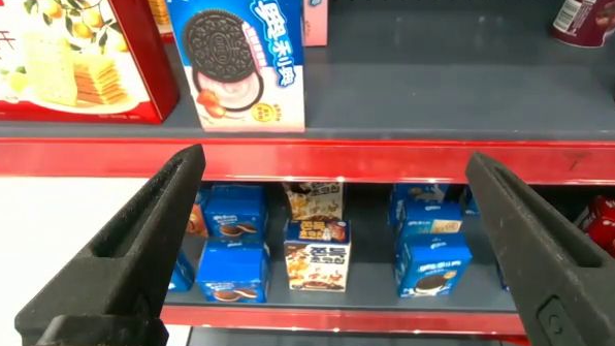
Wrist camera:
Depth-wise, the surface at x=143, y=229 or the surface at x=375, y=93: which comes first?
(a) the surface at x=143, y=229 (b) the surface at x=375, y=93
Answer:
a
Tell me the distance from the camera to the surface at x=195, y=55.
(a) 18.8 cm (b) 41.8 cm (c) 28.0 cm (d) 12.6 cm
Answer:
a
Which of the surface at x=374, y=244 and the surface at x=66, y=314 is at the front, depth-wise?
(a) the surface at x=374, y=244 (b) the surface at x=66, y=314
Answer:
b
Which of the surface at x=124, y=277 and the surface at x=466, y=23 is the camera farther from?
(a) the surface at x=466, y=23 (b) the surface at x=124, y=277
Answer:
a
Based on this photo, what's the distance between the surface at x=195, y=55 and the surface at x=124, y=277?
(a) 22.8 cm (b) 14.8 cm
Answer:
b
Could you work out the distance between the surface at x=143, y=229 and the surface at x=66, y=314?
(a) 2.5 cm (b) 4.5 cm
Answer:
a
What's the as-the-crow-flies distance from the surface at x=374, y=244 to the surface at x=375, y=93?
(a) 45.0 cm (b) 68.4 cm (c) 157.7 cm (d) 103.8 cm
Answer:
a
